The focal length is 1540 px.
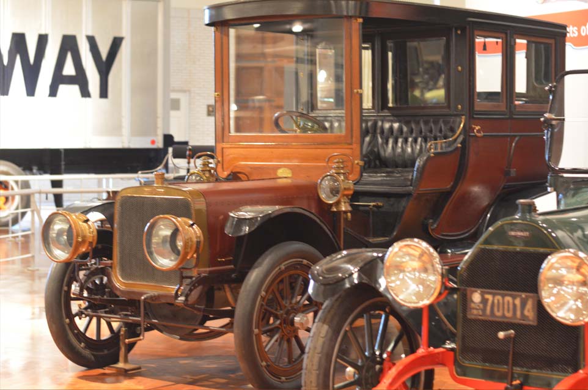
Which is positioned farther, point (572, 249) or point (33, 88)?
point (33, 88)

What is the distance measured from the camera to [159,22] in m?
21.1

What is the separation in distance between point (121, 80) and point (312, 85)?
11512mm

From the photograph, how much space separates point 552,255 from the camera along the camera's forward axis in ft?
15.9

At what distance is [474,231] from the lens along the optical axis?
9985mm

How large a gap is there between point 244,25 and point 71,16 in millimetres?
11457

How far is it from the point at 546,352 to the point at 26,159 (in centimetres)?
1606

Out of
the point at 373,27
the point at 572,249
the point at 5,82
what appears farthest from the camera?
the point at 5,82

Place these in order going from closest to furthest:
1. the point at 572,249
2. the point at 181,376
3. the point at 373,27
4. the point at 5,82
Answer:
the point at 572,249 < the point at 181,376 < the point at 373,27 < the point at 5,82

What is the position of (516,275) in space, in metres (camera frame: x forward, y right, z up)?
(5.28, 0.76, -0.28)

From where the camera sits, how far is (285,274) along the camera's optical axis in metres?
7.41

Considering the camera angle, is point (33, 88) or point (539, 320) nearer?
point (539, 320)

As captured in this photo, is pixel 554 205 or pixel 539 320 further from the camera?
pixel 554 205

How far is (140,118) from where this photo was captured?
21.0 meters

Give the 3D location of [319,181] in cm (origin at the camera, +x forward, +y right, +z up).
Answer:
(839, 14, 7)

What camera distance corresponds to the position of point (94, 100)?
20681 mm

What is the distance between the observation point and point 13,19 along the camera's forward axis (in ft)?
65.4

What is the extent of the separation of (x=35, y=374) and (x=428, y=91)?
136 inches

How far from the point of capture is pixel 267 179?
876cm

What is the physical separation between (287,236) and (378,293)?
2267 millimetres

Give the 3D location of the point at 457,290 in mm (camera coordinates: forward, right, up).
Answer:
(5479, 582, -340)

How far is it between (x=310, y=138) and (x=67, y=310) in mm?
1755

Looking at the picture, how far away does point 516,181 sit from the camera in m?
10.3
